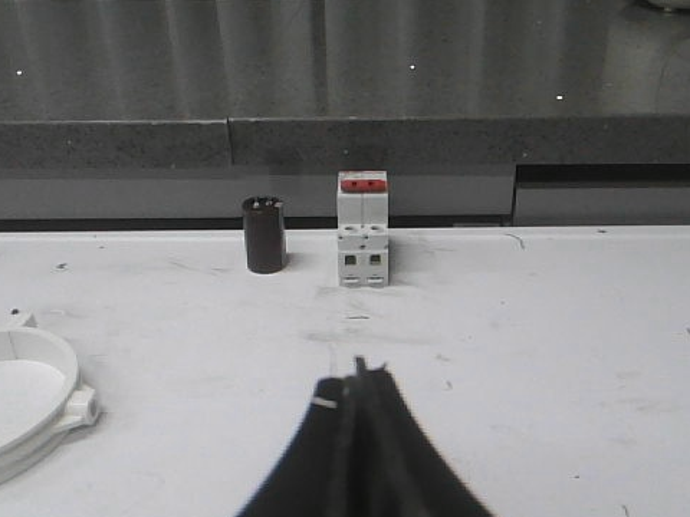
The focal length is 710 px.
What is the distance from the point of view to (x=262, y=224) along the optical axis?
1.663ft

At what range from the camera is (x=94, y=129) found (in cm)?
54.7

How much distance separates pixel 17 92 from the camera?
62.7 centimetres

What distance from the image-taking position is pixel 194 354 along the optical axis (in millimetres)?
441

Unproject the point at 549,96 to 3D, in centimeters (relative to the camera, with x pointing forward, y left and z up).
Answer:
(58.1, -16.9, 13.3)

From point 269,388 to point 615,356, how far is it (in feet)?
0.678

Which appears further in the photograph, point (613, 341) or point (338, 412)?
point (613, 341)

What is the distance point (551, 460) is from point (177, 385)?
20.9 cm

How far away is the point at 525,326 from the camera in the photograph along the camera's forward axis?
45.8cm

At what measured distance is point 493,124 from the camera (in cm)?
53.7

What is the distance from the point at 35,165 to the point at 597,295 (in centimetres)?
43.8

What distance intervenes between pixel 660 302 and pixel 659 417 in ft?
0.399

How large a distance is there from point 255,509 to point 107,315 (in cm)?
43.4

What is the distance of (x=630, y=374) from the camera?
0.414 m

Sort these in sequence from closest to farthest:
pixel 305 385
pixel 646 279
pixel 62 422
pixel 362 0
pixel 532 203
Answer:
pixel 62 422
pixel 305 385
pixel 646 279
pixel 532 203
pixel 362 0

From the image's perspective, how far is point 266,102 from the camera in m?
0.587

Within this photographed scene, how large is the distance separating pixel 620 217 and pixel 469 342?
22.6 cm

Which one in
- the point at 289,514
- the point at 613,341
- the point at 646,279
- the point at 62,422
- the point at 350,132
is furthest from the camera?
the point at 350,132

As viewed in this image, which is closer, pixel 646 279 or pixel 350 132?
pixel 646 279

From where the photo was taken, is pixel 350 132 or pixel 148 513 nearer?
pixel 148 513

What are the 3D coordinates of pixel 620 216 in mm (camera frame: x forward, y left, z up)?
(588, -228, 35)

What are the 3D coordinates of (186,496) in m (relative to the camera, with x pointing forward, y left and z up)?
(0.341, 0.075, -0.112)

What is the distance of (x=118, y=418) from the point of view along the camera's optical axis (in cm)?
39.1
